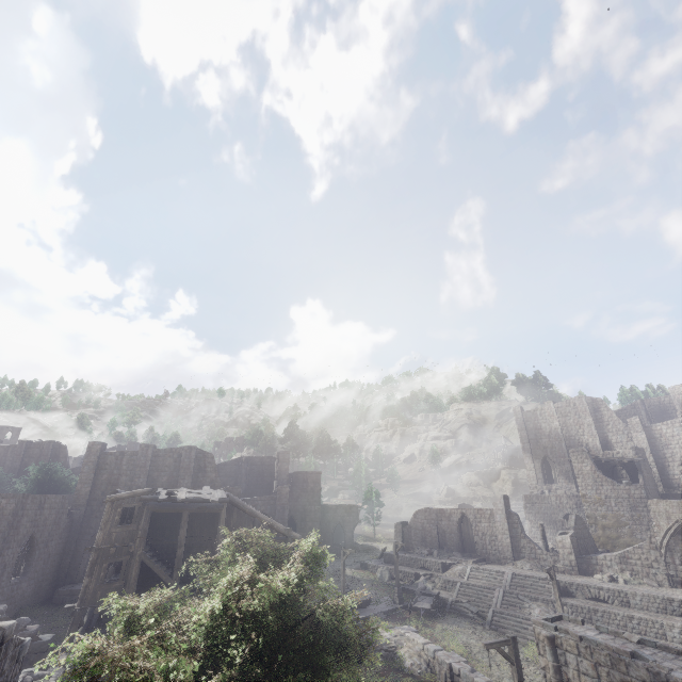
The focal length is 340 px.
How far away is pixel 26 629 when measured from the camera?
55.9ft

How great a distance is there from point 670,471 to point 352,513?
40.1 metres

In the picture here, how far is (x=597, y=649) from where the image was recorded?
42.1 feet

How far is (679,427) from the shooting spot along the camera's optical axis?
41156 mm

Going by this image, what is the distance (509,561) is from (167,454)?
36271 mm

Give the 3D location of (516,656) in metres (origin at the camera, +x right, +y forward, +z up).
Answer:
(6.87, 13.36, -12.38)

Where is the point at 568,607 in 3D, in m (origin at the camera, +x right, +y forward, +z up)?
(16.75, 25.11, -19.66)

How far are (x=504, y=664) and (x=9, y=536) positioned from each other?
3488 cm

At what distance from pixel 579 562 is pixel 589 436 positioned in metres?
23.4

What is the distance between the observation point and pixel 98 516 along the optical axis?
32.8 metres

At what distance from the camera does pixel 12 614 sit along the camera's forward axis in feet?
83.1

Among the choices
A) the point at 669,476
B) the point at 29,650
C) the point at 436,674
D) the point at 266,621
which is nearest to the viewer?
the point at 266,621

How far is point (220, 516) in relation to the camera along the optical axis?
22391 mm

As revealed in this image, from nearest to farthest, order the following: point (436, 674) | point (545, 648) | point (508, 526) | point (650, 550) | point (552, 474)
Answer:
point (545, 648) < point (436, 674) < point (650, 550) < point (508, 526) < point (552, 474)

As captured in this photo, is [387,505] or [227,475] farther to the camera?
[387,505]

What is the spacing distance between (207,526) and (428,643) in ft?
53.3

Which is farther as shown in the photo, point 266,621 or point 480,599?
point 480,599

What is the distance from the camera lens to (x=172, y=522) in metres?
23.0

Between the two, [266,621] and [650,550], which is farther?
[650,550]

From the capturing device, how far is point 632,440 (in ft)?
145

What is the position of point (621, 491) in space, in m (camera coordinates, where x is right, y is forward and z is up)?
(30.03, 36.47, -16.13)

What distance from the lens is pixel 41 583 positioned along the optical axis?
28203mm

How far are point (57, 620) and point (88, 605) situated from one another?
11.5m
